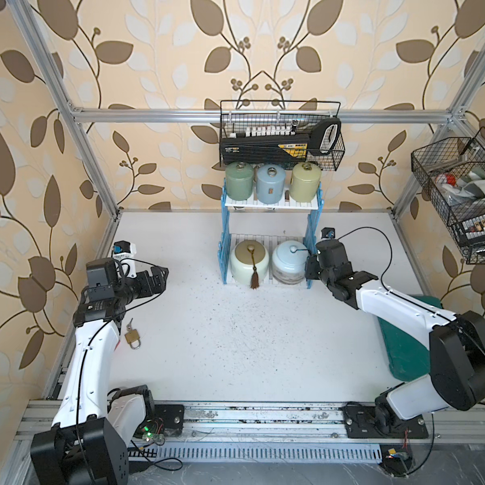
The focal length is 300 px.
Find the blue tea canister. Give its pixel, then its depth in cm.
(270, 181), 81.0 cm
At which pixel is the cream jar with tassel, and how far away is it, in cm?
(249, 258), 92.8 cm
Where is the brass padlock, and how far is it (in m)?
(132, 336), 0.893 m
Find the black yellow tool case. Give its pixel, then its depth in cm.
(300, 148), 83.5 cm
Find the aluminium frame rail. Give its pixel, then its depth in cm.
(71, 117), 93.2 cm
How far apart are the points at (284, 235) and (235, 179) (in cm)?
39.3
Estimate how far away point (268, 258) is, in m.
0.957
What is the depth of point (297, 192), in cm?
85.3
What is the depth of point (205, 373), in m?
0.837
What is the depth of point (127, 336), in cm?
89.5
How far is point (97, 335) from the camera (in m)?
0.513
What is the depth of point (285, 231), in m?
1.161
